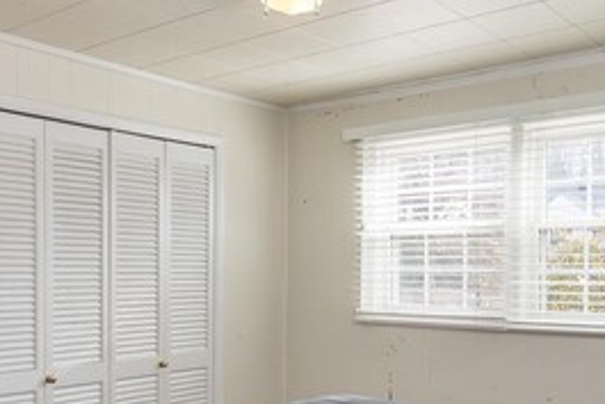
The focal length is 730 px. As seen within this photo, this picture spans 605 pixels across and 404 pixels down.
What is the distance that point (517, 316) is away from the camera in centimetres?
360

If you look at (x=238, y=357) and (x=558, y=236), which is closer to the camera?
(x=558, y=236)

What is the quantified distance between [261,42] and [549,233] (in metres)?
1.66

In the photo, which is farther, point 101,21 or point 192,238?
point 192,238

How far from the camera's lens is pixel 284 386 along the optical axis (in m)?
4.70

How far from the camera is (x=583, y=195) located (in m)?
3.43

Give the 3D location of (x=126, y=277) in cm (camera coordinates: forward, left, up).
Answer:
(399, 91, -41)

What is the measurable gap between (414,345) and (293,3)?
236cm

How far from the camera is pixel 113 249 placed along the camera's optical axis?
3940 millimetres

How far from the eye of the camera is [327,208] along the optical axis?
15.0ft

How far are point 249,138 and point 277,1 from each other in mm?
2456

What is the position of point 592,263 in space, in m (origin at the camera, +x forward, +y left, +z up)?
(3.36, -1.40, -0.29)

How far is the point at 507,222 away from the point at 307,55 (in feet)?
4.27

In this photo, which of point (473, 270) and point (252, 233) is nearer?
point (473, 270)

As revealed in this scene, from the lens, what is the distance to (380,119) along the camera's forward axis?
4.34m

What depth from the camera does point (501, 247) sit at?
373 cm

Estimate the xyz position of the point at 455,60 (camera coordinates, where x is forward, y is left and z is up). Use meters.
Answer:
(3.70, -0.78, 0.70)

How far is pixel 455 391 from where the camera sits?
12.5 feet

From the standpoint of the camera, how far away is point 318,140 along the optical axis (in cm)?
467

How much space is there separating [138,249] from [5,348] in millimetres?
844

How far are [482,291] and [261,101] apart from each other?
186 centimetres
